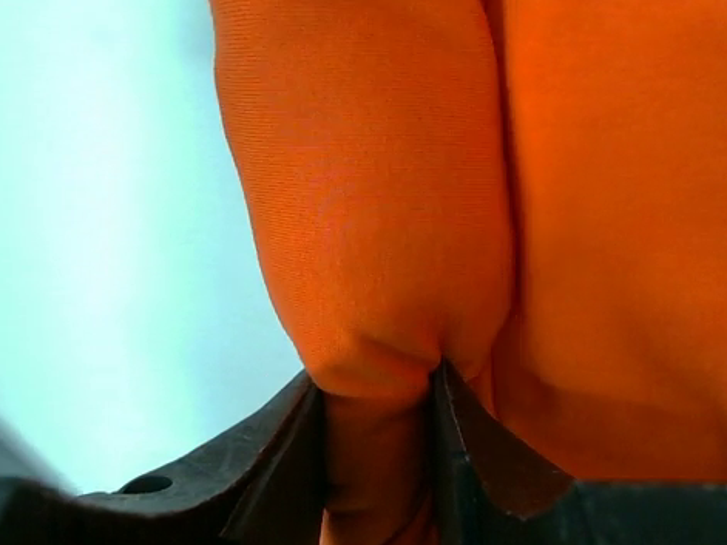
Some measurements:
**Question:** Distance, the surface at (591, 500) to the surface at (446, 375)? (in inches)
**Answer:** approx 3.6 inches

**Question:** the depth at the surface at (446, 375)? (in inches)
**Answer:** It's roughly 4.9 inches from the lens.

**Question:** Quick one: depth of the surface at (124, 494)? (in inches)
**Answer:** It's 2.9 inches away.

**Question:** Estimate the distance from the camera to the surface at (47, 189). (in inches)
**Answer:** Roughly 11.8 inches from the viewpoint.

